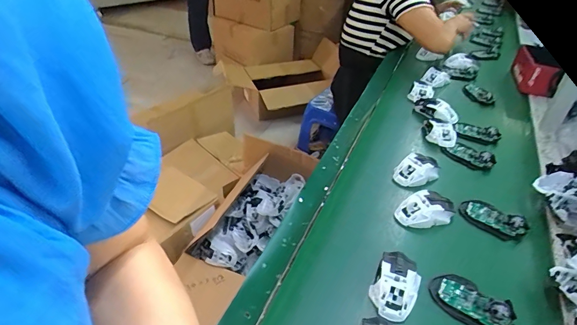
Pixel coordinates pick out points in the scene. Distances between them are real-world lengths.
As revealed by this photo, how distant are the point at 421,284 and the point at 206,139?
132.8 cm

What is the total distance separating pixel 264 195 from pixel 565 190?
2.457 feet

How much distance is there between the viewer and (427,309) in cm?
54.1

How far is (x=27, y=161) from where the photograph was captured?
154 millimetres

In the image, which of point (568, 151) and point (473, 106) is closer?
point (568, 151)

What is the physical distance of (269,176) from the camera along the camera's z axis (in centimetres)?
119.8

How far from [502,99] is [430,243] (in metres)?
0.58

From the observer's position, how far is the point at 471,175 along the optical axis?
0.80 meters

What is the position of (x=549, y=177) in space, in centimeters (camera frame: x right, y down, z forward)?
(53.3, 3.0, 74.7)

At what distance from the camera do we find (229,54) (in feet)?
7.82

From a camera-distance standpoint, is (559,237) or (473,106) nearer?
(559,237)

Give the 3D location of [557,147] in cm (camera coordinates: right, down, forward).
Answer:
(63.0, -3.6, 85.9)

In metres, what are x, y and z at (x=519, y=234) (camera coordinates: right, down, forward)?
(0.411, 0.128, 0.651)

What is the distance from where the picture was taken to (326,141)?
1.72 meters

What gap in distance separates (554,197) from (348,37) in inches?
33.77

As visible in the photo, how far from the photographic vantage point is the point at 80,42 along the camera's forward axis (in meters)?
0.18

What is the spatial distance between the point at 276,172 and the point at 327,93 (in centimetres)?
55.6

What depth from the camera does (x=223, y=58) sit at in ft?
8.01

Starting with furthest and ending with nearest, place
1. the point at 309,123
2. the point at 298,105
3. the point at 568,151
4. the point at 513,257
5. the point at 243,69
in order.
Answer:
1. the point at 243,69
2. the point at 298,105
3. the point at 309,123
4. the point at 568,151
5. the point at 513,257

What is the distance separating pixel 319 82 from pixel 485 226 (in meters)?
1.48

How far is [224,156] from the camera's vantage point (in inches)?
62.58

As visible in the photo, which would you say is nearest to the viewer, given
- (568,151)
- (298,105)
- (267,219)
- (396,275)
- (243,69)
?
(396,275)

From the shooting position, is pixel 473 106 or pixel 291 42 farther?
pixel 291 42
